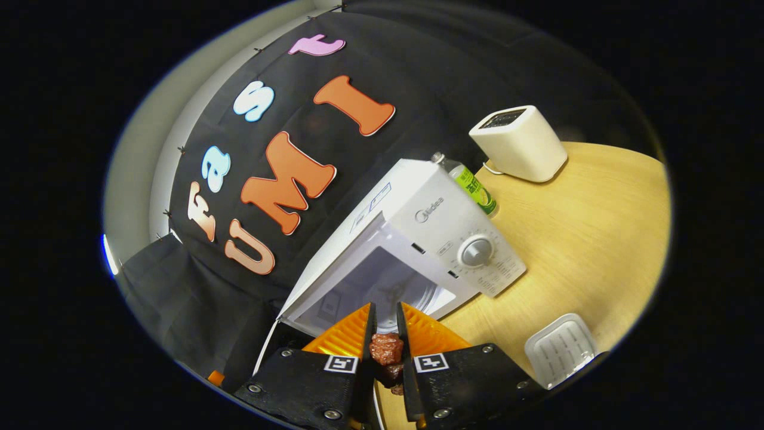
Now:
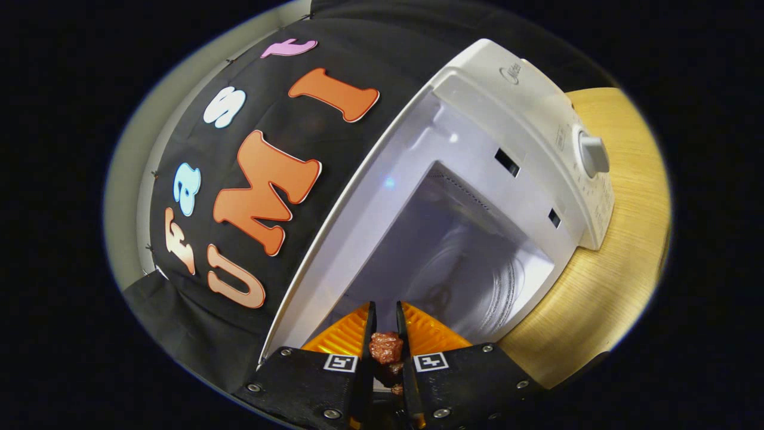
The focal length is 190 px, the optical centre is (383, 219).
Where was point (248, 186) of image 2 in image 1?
[274, 178]
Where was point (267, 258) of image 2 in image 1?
[282, 236]
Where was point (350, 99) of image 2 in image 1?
[368, 113]
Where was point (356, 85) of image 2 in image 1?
[375, 99]
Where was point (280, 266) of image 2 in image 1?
[290, 243]
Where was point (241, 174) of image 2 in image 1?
[268, 167]
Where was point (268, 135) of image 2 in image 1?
[293, 137]
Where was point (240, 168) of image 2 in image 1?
[268, 162]
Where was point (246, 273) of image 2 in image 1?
[262, 246]
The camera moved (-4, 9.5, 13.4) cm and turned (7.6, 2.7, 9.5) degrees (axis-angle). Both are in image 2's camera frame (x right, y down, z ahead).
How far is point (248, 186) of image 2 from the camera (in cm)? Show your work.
Same point in image 1: (274, 178)
Lens distortion: too large to triangulate
Depth: about 47.6 cm
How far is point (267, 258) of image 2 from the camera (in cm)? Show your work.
Same point in image 1: (282, 236)
Lens distortion: too large to triangulate
Depth: about 55.3 cm
